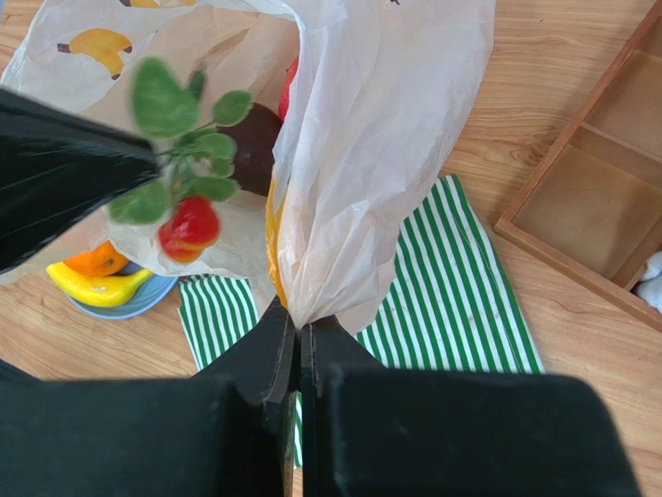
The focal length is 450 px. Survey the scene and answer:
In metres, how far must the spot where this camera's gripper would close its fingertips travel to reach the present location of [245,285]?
0.28

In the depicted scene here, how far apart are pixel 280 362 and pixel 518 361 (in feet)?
1.01

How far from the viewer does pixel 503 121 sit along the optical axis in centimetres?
37.6

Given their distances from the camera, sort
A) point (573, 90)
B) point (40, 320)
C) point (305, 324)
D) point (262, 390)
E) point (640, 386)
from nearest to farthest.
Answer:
point (262, 390), point (305, 324), point (640, 386), point (573, 90), point (40, 320)

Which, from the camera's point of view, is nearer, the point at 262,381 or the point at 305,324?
the point at 262,381

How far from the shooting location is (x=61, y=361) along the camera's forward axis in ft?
1.62

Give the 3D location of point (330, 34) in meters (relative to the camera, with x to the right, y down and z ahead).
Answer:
(0.000, -0.058, 0.121)

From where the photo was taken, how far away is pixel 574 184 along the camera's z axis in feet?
1.16

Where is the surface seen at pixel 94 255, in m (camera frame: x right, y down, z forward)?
(-0.227, 0.006, 0.409)

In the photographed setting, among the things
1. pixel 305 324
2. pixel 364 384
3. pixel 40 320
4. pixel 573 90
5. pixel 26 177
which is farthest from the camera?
pixel 40 320

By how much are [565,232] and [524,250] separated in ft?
0.11

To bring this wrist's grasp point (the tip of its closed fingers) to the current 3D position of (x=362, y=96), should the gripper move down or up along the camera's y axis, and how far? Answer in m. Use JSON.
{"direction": "up", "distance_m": 0.059}

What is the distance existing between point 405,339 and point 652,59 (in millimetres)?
281

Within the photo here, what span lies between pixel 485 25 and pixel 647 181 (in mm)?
269

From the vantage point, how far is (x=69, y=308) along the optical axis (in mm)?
496

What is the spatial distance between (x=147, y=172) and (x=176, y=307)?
294 millimetres

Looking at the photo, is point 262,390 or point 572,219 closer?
point 262,390

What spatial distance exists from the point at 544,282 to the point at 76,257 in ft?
1.36

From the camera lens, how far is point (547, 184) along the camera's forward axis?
0.36 metres

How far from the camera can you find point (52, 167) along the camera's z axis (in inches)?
6.02

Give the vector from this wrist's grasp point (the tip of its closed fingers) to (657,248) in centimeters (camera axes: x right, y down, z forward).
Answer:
(21.7, -1.6, 14.5)

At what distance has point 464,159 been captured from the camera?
382 millimetres

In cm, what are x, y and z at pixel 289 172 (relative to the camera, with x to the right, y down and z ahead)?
(-1.1, -2.0, 11.8)

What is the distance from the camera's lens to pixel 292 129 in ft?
0.40

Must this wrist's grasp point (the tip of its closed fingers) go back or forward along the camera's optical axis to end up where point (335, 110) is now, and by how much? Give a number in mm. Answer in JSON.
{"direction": "back", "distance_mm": 30}

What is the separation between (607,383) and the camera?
0.34 meters
